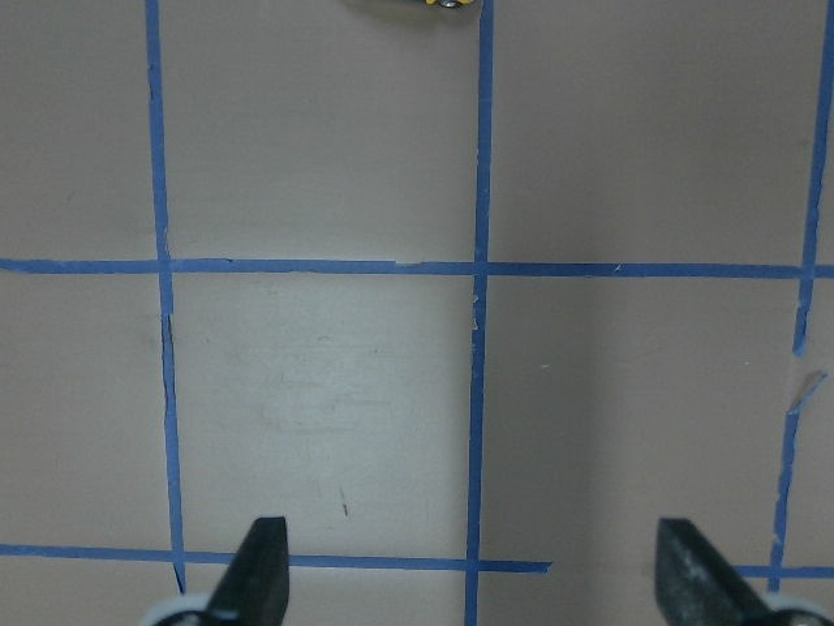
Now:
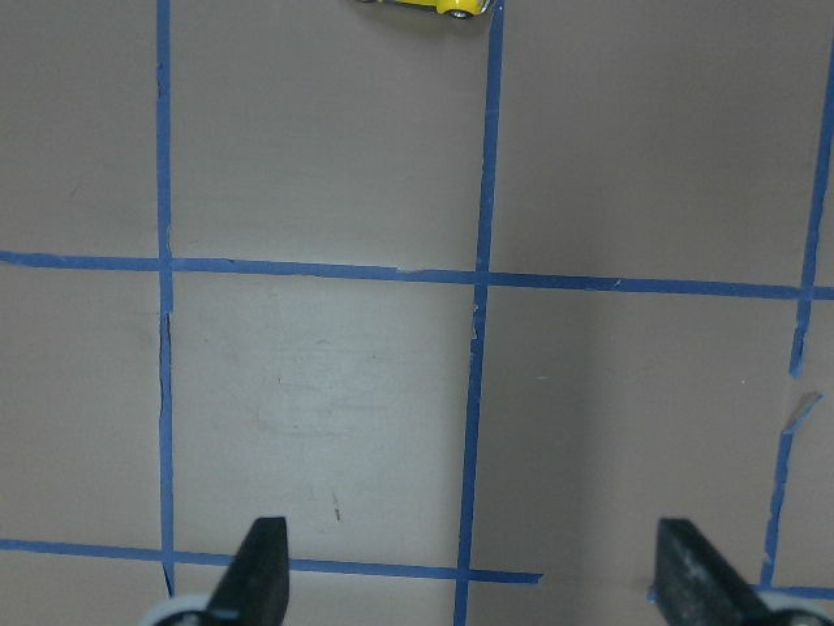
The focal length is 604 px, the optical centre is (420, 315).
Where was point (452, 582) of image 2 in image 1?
[462, 573]
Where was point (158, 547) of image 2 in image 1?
[168, 547]
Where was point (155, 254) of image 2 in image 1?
[154, 256]
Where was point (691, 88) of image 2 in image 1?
[685, 69]
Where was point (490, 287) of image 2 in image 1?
[490, 277]
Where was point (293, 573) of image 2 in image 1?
[302, 570]
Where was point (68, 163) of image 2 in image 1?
[63, 168]
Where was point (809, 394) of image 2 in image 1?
[814, 373]
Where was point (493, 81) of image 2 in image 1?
[485, 70]
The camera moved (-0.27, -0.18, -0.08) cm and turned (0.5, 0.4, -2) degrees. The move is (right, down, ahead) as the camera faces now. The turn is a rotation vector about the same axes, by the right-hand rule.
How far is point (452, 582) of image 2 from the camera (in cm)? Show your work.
Same point in image 1: (462, 573)
Lens distortion: small
Corrected for the turn = (462, 573) rotated by (-0.5, -0.4, 2) degrees = (449, 580)
Parallax in x = 449 − 452 = -3 px, too small to triangulate
Depth ≈ 49.1 cm
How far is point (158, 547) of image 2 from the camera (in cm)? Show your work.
Same point in image 1: (168, 547)
Lens distortion: small
Corrected for the turn = (168, 547) rotated by (-0.5, -0.4, 2) degrees = (154, 545)
Parallax in x = 154 − 158 = -4 px, too small to triangulate
Depth ≈ 49.4 cm
